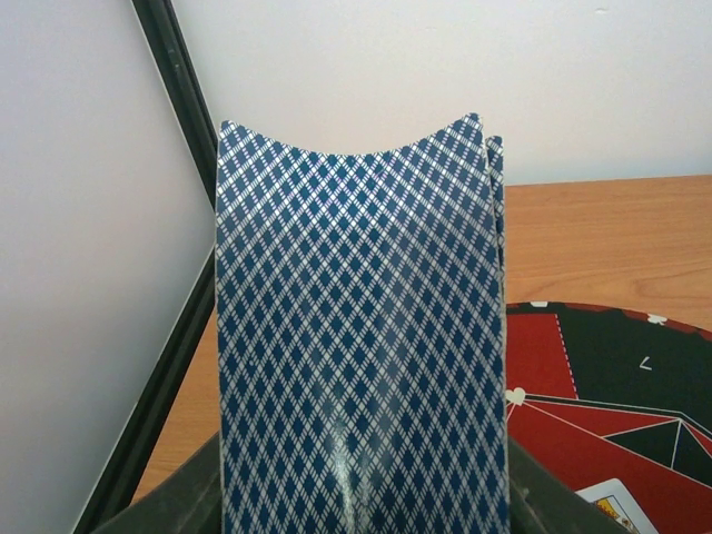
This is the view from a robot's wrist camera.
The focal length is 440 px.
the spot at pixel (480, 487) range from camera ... 6.1 centimeters
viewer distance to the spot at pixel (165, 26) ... 46.7 centimeters
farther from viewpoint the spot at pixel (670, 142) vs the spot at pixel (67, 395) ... the spot at pixel (670, 142)
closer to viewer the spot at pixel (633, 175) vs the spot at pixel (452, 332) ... the spot at pixel (452, 332)
